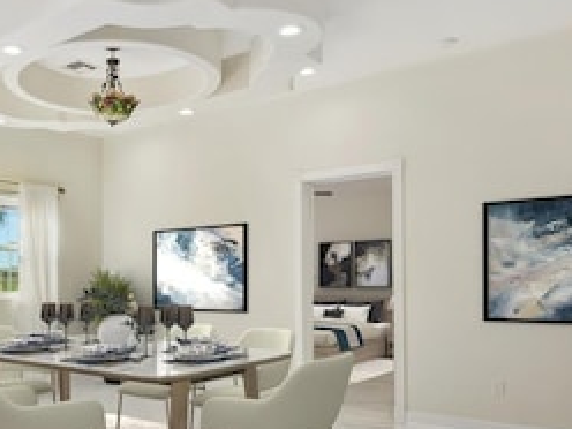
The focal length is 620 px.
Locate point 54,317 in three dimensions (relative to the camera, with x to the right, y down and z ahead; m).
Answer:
(-1.47, 0.65, 3.73)

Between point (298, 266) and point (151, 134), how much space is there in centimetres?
245

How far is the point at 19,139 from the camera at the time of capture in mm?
6578

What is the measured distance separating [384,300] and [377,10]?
20.9 ft

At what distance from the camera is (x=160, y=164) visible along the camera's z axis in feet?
23.7

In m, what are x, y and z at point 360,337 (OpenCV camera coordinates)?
(0.92, 1.68, 8.85)

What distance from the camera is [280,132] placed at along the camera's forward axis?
648 centimetres

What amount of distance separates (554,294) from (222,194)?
123 inches

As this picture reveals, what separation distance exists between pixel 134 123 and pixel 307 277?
2.55m

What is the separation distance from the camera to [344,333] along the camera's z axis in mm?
8367

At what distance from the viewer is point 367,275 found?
1052cm

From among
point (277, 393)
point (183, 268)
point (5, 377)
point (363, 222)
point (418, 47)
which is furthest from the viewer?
point (363, 222)

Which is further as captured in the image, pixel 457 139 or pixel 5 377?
pixel 457 139

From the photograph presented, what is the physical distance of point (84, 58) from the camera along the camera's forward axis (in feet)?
14.8

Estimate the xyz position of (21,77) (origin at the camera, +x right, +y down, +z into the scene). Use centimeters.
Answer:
(-201, -106, 453)

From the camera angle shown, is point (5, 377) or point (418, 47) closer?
point (5, 377)

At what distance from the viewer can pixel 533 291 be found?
528cm

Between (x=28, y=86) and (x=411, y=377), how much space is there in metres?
3.96

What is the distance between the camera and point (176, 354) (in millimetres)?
3209

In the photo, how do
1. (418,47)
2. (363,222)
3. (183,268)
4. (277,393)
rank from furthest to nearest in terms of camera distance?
(363,222), (183,268), (418,47), (277,393)

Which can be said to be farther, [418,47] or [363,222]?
[363,222]

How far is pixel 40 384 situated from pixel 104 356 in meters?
1.30

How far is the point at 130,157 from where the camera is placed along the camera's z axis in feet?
24.3
